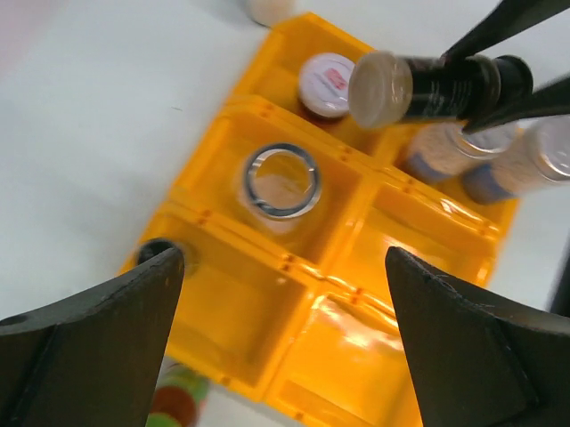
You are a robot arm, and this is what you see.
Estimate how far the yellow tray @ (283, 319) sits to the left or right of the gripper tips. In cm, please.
0.2 centimetres left
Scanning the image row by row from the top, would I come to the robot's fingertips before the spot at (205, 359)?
yes
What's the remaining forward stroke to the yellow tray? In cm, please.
5.5 centimetres
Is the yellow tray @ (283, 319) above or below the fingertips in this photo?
below
